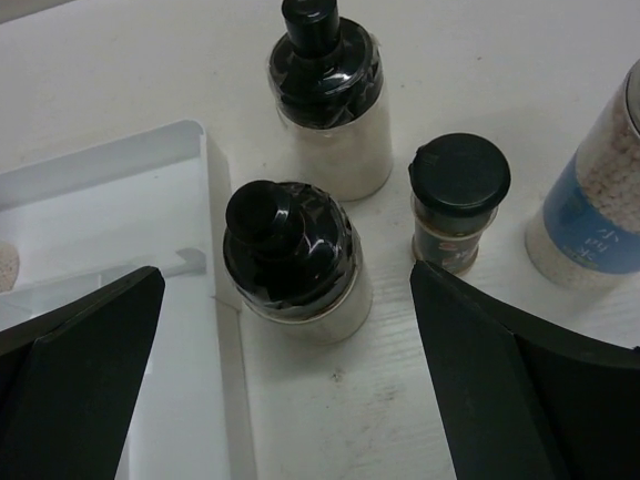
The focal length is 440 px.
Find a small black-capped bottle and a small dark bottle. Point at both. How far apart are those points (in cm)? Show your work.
Small black-capped bottle: pixel (292, 252), depth ≈ 17.0 cm
Small dark bottle: pixel (459, 172), depth ≈ 18.4 cm
Gap in the image plane ≈ 7.8 cm
Depth gap = 18.4 - 17.0 = 1.4 cm
Total distance = sqrt(gap in the image plane^2 + depth gap^2) = sqrt(7.8^2 + 1.4^2) = 7.9 cm
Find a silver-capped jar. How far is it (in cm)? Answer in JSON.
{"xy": [590, 233], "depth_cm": 19.2}
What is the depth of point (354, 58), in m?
0.211
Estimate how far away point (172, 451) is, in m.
0.262
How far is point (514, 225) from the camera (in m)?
0.275
